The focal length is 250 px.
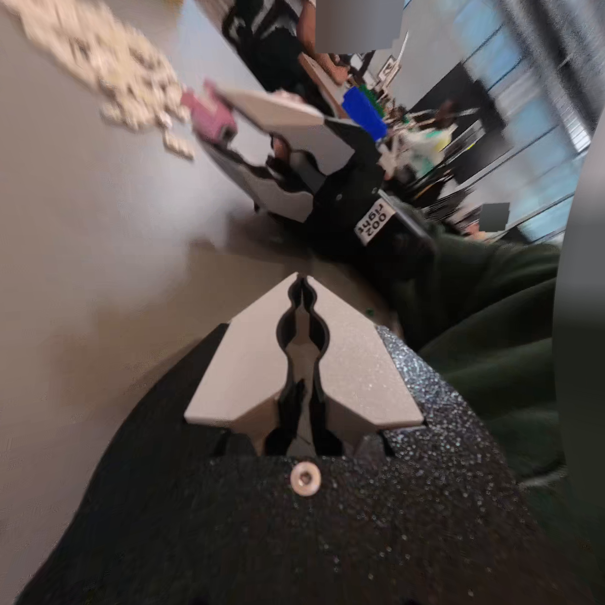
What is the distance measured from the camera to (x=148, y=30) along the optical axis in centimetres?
28.1

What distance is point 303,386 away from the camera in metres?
0.197

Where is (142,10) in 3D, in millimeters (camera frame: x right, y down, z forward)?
(-183, -333, 290)

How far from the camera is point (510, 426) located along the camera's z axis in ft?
0.740

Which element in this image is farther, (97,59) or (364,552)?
(97,59)

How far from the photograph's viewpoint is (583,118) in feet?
13.863

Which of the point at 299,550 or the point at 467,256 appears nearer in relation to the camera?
the point at 299,550

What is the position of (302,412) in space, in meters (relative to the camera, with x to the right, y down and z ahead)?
(0.000, 0.080, 0.185)

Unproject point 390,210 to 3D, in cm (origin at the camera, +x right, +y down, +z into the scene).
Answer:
(7.9, -8.3, 22.8)

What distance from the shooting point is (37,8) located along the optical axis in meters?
0.181

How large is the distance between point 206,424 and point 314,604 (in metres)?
0.039

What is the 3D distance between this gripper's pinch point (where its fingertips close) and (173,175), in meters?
0.148

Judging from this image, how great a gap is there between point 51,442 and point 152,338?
56mm

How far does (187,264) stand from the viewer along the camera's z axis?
177 mm

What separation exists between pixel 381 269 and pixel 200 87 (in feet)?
1.011

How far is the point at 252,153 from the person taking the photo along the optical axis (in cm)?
32.1

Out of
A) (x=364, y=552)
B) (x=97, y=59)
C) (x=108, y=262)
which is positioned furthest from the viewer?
(x=97, y=59)

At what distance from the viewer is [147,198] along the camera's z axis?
0.589ft

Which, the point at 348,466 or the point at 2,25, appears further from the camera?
the point at 2,25

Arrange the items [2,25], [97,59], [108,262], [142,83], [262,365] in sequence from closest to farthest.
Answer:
[262,365] < [108,262] < [2,25] < [97,59] < [142,83]

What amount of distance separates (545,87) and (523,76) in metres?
0.466

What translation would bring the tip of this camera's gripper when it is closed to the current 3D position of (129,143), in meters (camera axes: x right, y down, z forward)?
(-0.130, -0.105, 0.039)

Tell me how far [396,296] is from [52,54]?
40.3cm

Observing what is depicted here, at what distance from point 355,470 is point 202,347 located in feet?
0.195

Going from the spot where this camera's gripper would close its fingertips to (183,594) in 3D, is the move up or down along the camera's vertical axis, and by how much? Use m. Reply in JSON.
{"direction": "down", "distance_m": 0.058}

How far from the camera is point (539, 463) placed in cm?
19.5

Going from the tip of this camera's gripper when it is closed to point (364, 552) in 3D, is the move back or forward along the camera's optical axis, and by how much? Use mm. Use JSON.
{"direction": "back", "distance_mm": 111}
